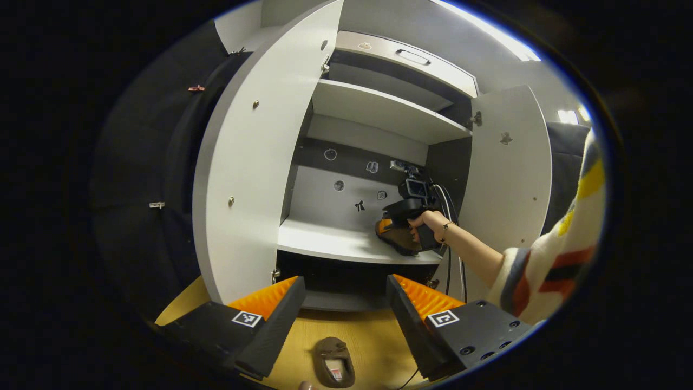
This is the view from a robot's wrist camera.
- What is the depth value of the shoe cabinet near (x=379, y=114)? I need it in cm.
- 49.1 centimetres
- How far is the point at (x=468, y=222) from me, looking through this camera? I need it in cm.
- 36.9 centimetres
- In three-dimensional space, how far apart are the point at (x=305, y=245) and the shoe cabinet near (x=379, y=114)? I need it in cm.
- 48.8 centimetres
